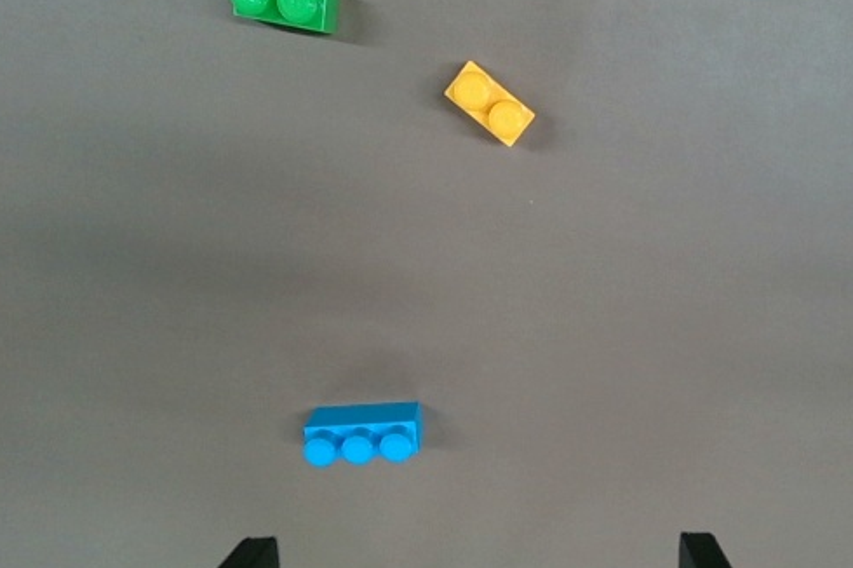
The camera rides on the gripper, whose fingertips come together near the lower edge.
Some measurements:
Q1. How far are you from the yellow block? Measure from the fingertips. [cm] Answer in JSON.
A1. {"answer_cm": 39.0}

